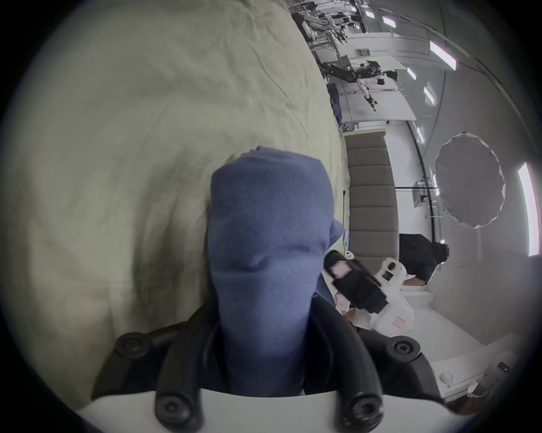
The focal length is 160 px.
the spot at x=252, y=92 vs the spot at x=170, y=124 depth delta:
57 millimetres.
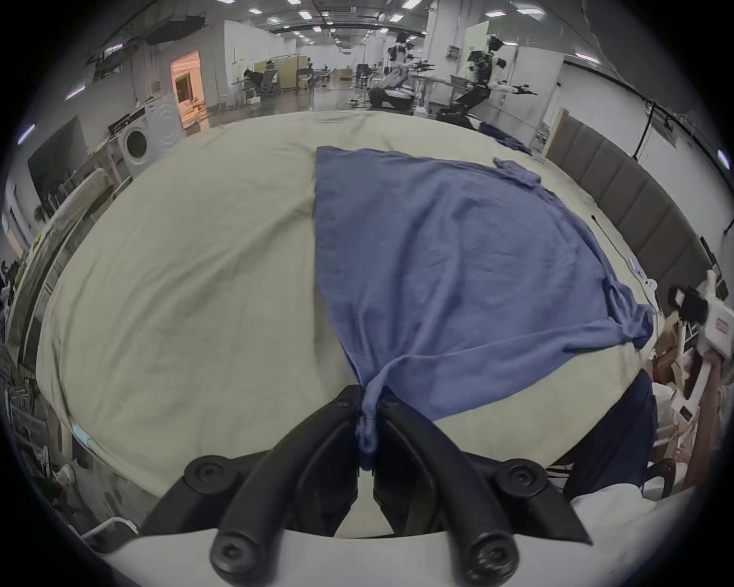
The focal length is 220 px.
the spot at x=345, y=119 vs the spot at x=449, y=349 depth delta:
420 millimetres.
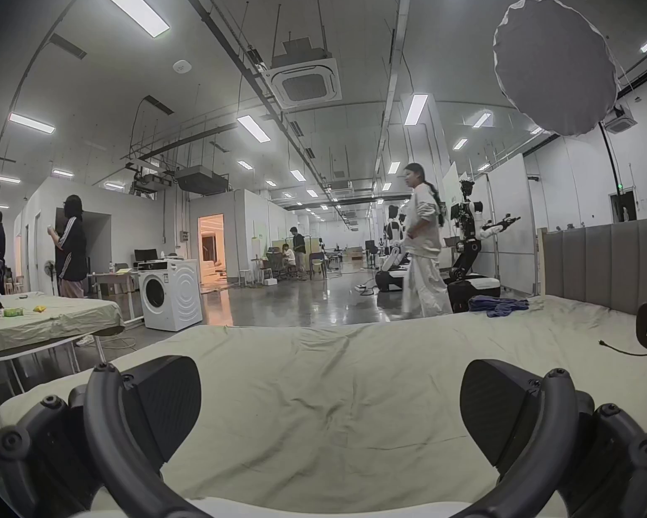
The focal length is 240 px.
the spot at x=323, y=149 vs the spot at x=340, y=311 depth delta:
4832 millimetres.
